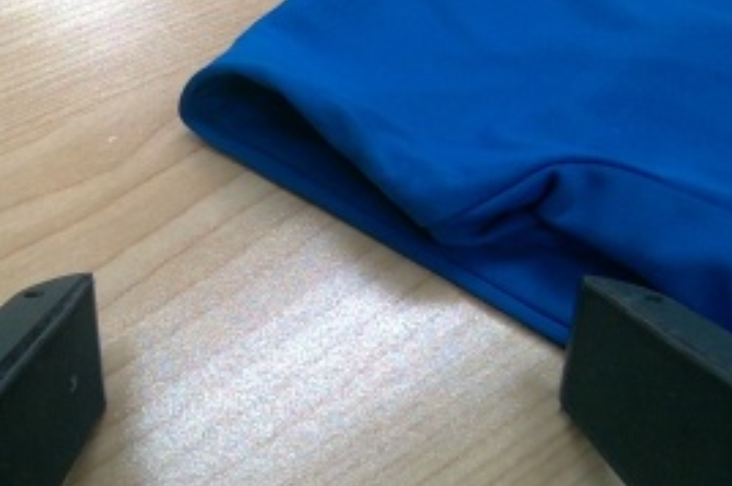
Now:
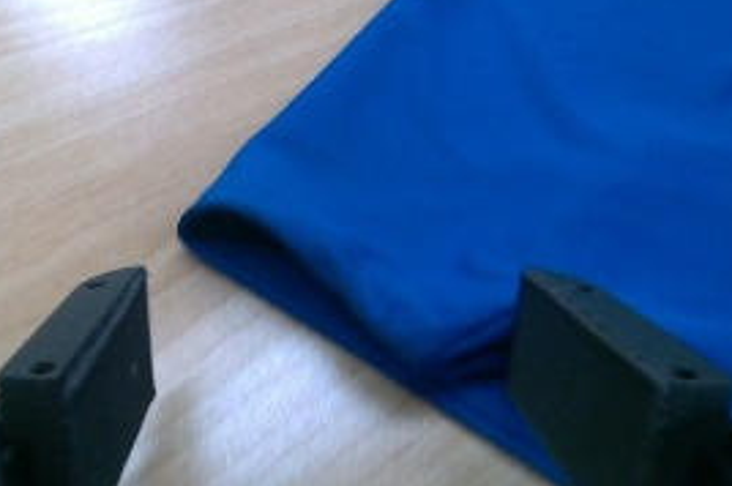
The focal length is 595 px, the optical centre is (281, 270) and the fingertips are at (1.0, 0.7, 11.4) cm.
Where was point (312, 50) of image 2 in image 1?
out of view
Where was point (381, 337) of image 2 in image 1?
[397, 199]
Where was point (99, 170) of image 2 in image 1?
[97, 56]
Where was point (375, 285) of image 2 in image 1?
[389, 157]
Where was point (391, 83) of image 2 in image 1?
out of view
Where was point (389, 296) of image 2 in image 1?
[403, 167]
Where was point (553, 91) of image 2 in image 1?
out of view
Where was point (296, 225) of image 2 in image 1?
[308, 90]
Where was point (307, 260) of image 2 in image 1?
[318, 123]
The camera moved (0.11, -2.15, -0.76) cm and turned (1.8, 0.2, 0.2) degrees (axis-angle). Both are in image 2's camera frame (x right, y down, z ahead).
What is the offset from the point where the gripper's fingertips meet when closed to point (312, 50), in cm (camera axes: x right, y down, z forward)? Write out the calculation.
In image 1: out of view, so can't triangulate
Estimated depth: about 17.7 cm
Right of the camera = (x - centre x) * depth / focal length = (312 - 281) * 17.7 / 595 = 0.9 cm
Down from the camera = (y - centre y) * depth / focal length = (50 - 270) * 17.7 / 595 = -6.5 cm
Offset = (right, down, depth) - fingertips = (0.9, -6.5, 17.7) - (1.0, 0.7, 11.4) = (-0.1, -7.2, 6.3) cm
Would the fingertips close on that exact spot? no
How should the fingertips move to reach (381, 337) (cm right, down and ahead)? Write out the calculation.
In image 1: (397, 199)
Lens distortion: small
Without the rotation = (397, 199) rotated by (-1.8, -0.2, -0.2) degrees = (394, 218)
Shift in y = 218 - 337 = -119 px
Pixels from centre = 218 - 270 = -52 px
Depth = (focal length * move down - pixels from centre * move ahead) / shift = (595 * (-2.15) - (-52) * (-0.76)) / (-119) = (-1279.25 - 39.52) / (-119) = -1318.77 / (-119) = 11.1 cm
Right of the camera = (x - centre x) * depth / focal length = (381 - 281) * 11.1 / 595 = 1.9 cm
Down from the camera = (y - centre y) * depth / focal length = (337 - 270) * 11.1 / 595 = 1.2 cm
Offset = (right, down, depth) - fingertips = (1.9, 1.2, 11.1) - (1.0, 0.7, 11.4) = (0.9, 0.5, -0.3) cm
Would the fingertips close on that exact spot? yes
